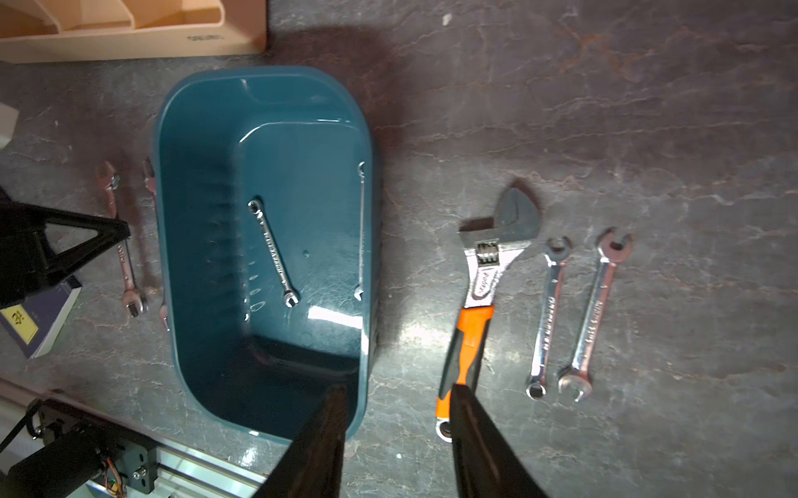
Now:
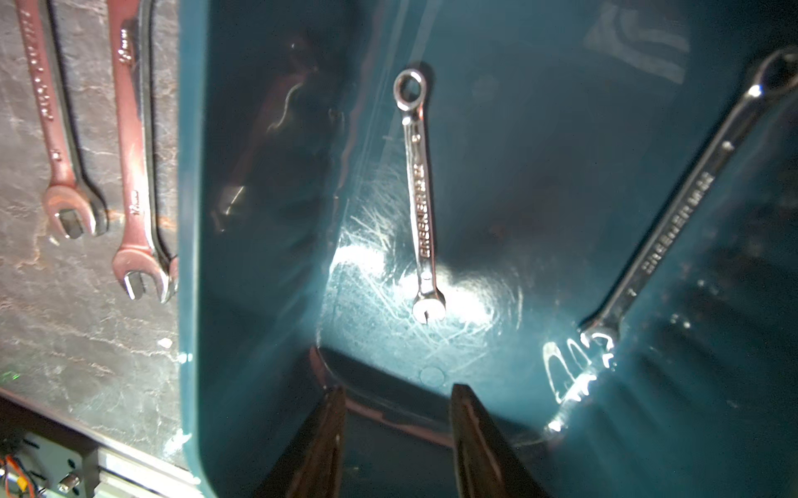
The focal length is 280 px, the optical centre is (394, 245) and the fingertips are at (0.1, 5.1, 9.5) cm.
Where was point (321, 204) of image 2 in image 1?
[233, 260]
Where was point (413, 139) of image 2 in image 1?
[260, 224]
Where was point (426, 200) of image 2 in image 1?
[273, 247]
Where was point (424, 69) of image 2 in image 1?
[258, 198]
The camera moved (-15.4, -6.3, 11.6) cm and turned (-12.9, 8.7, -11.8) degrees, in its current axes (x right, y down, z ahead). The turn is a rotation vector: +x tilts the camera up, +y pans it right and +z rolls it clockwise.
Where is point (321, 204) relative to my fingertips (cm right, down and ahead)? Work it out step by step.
Match in image 1: (233, 260)
Lens distortion: small
Corrected for the turn = (233, 260) rotated by (12.9, -8.7, 11.8) degrees = (172, 152)
Shift in x = 172 - 321 = -149 px
Pixels from centre = 172 - 394 = -222 px
Depth = (focal length · move right - pixels from centre · move ahead) / shift = (280 · (-15.4) - (-222) · 11.6) / (-149) = (-4312 - (-2575.2)) / (-149) = -1736.8 / (-149) = 11.7 cm
Right of the camera = (x - centre x) · depth / focal length = (321 - 394) · 11.7 / 280 = -3.1 cm
Down from the camera = (y - centre y) · depth / focal length = (204 - 245) · 11.7 / 280 = -1.7 cm
From the fingertips = (right, down, depth) - fingertips = (-3.1, -1.7, 11.7) - (0.1, 5.1, 9.5) = (-3.2, -6.8, 2.2) cm
Would closing now pinch that exact spot? no
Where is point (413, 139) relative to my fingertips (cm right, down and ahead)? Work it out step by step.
Match in image 1: (260, 224)
Lens distortion: small
Corrected for the turn = (260, 224) rotated by (12.9, -8.7, 11.8) degrees = (209, 117)
Shift in x = 209 - 413 = -204 px
Pixels from centre = 209 - 394 = -185 px
Depth = (focal length · move right - pixels from centre · move ahead) / shift = (280 · (-15.4) - (-185) · 11.6) / (-204) = (-4312 - (-2146)) / (-204) = -2166 / (-204) = 10.6 cm
Right of the camera ≈ 0.7 cm
Down from the camera ≈ -3.7 cm
From the fingertips = (right, down, depth) - fingertips = (0.7, -3.7, 10.6) - (0.1, 5.1, 9.5) = (0.6, -8.8, 1.1) cm
Would closing now pinch that exact spot? no
